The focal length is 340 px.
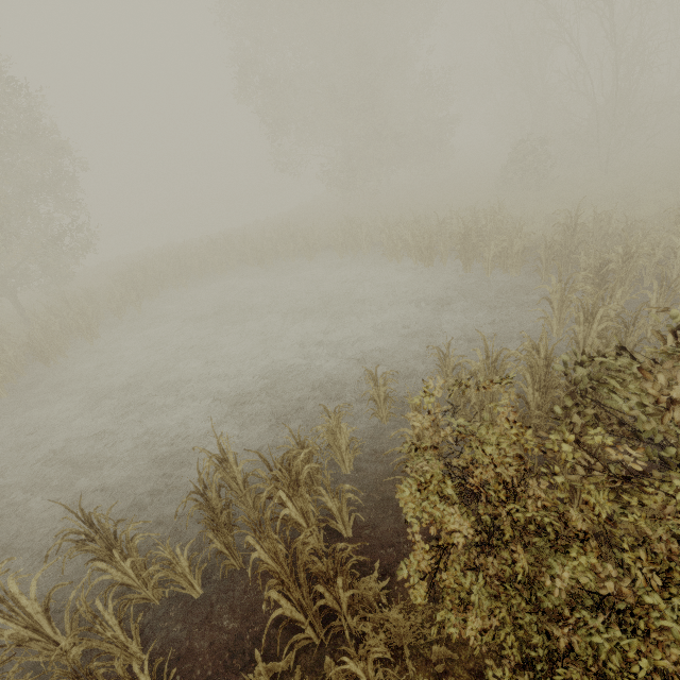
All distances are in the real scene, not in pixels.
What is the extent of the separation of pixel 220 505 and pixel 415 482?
3.45m

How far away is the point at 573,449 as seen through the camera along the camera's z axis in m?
4.70

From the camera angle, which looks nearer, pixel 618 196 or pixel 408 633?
pixel 408 633

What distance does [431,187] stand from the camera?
93.3 ft

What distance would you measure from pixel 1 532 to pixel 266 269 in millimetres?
14946

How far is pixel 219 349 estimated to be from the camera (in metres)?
12.0

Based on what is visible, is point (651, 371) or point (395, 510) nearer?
point (651, 371)

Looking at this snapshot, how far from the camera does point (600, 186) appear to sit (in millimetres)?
18031

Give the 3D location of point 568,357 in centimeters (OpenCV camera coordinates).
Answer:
(306, 23, 454)

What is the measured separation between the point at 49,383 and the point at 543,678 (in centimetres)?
1569

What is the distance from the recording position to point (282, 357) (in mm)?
10594

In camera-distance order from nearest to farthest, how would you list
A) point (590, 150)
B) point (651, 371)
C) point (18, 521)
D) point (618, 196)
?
point (651, 371) < point (18, 521) < point (618, 196) < point (590, 150)

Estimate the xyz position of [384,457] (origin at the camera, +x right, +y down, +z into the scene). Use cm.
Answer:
(84, 223, 645)

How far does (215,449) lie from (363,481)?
360 cm

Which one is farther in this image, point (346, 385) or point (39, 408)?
point (39, 408)

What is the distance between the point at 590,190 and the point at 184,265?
22.9 metres

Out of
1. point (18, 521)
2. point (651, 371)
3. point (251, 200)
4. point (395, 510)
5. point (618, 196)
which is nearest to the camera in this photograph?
point (651, 371)

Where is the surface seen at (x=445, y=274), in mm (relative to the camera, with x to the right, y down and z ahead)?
(4144, -2561, 13328)

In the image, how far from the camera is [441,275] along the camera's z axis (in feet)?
43.7

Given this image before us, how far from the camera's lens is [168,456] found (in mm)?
7793

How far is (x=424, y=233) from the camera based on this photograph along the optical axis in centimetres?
1348

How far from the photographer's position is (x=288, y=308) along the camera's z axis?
13.8m

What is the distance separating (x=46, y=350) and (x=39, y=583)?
1086 cm
